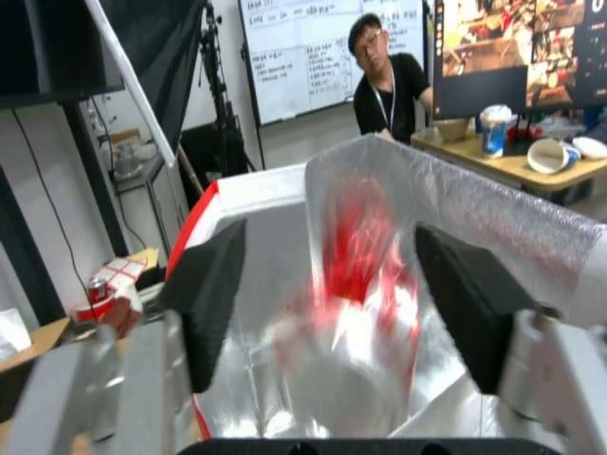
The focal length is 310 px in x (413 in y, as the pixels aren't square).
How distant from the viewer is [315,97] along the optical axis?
2.478 m

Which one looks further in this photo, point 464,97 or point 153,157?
point 153,157

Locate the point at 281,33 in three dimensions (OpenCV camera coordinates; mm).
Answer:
(-178, -1095, 2271)

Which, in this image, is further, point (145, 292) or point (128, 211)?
point (128, 211)

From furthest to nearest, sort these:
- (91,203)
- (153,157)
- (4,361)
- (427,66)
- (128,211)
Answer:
(427,66)
(153,157)
(128,211)
(91,203)
(4,361)

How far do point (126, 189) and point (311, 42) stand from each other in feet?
5.149

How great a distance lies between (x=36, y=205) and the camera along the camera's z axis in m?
0.833

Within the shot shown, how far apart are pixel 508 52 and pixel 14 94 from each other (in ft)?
4.414

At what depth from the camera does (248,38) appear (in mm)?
2222

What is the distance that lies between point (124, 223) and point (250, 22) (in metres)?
1.445

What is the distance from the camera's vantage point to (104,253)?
3.880 feet

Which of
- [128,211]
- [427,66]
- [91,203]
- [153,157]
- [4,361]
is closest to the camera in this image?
[4,361]

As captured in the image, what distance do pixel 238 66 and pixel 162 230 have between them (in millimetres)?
1149

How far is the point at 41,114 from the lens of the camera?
935mm

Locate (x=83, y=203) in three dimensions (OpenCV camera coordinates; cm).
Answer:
(-79.8, -6.8, 108.7)

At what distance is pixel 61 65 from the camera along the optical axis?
0.860 m

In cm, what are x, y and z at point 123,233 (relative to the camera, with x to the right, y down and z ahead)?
(-77.6, 1.7, 129.3)

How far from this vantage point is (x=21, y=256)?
2.340 ft

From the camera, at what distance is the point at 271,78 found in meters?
2.344

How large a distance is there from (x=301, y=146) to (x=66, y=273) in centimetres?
206.5

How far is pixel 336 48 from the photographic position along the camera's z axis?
2.408m

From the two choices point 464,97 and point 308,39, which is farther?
point 308,39

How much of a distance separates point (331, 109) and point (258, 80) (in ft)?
2.278
